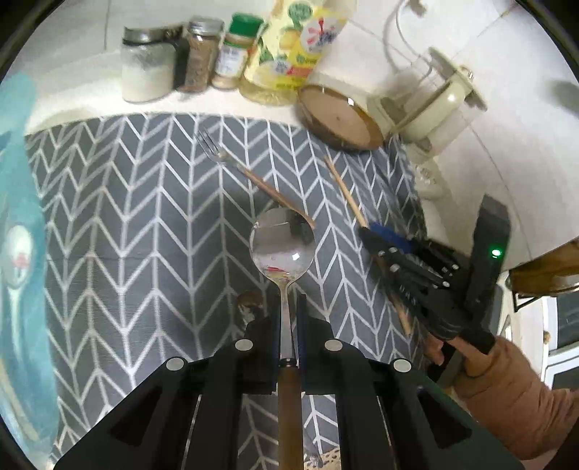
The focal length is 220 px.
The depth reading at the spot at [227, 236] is 18cm.
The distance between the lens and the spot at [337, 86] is 32cm.
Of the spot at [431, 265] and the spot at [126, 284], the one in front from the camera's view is the spot at [126, 284].
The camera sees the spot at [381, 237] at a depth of 22cm.
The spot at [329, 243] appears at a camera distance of 22cm.
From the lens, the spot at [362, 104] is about 32cm away.
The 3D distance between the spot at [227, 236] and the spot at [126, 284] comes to 9cm.
